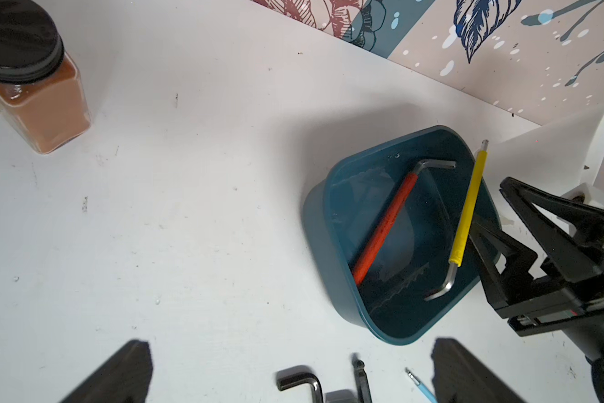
Query: how much to nudge the hand left or right for the yellow hex key located at <467, 208>
Result: 16.6 centimeters to the right.
Query: Determine whether the red hex key located at <383, 228> is within 47 centimeters of the end-effector fingertips. True or false?
Result: True.
